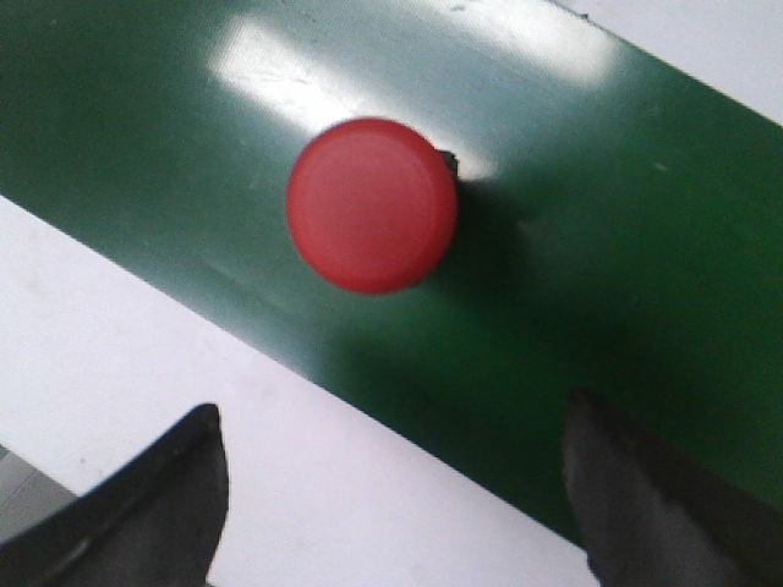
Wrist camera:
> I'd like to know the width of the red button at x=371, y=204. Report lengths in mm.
31 millimeters
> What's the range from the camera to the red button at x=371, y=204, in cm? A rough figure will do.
11 centimeters
